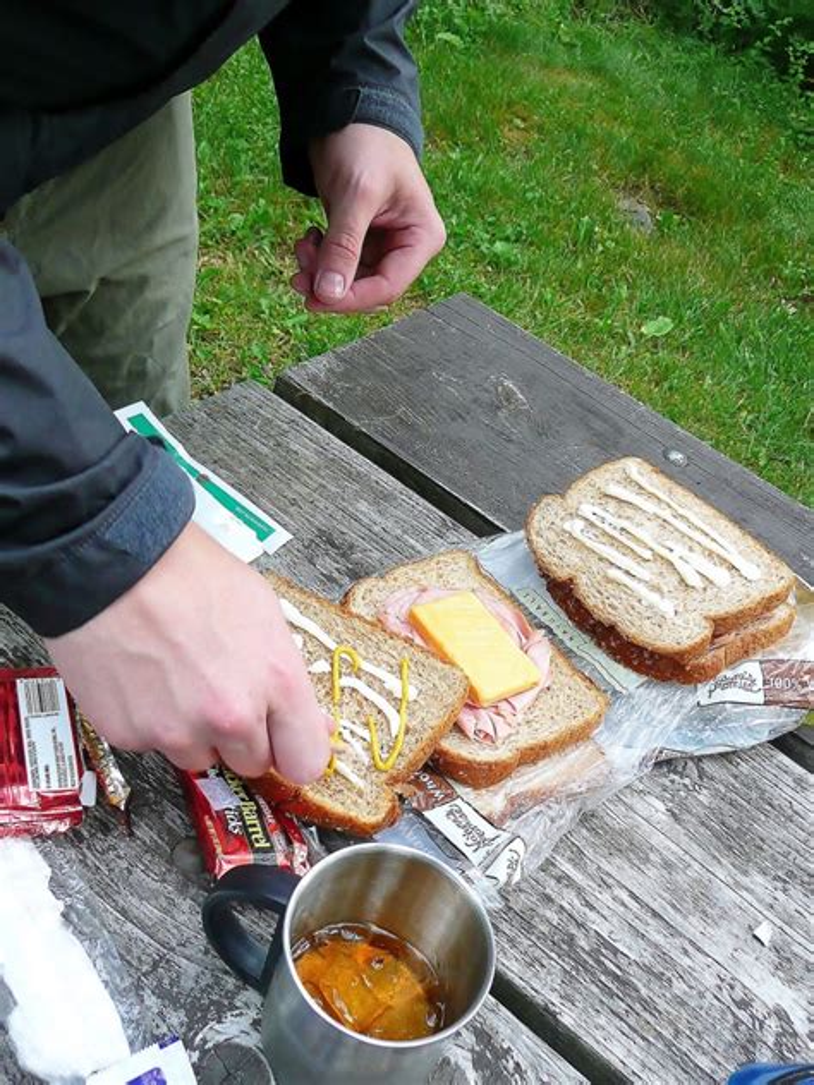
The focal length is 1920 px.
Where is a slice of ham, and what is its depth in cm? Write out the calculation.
Position in the image: (514, 627)
Edge pixels: (404, 587), (528, 706)
Apparent size = √((528 - 404)² + (706 - 587)²) = 172 px
Physical size ≈ 8.2 cm
Depth = focal length · physical size / apparent size = 1920 · 8.2 / 172 = 91.5 cm
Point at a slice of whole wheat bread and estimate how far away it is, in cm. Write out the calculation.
Position in the image: (663, 581)
Edge pixels: (533, 512), (780, 622)
Apparent size = √((780 - 533)² + (622 - 512)²) = 270 px
Physical size ≈ 13.8 cm
Depth = focal length · physical size / apparent size = 1920 · 13.8 / 270 = 98.1 cm
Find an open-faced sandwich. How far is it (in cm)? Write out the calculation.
Position in the image: (490, 661)
Edge pixels: (400, 565), (555, 751)
Apparent size = √((555 - 400)² + (751 - 565)²) = 242 px
Physical size ≈ 11.4 cm
Depth = focal length · physical size / apparent size = 1920 · 11.4 / 242 = 90.4 cm
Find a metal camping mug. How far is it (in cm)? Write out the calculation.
Position in the image: (334, 902)
Edge pixels: (224, 960), (492, 950)
Apparent size = √((492 - 224)² + (960 - 950)²) = 268 px
Physical size ≈ 10.1 cm
Depth = focal length · physical size / apparent size = 1920 · 10.1 / 268 = 72.4 cm
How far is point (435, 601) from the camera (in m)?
0.92
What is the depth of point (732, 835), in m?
0.87
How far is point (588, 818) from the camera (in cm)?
85.9
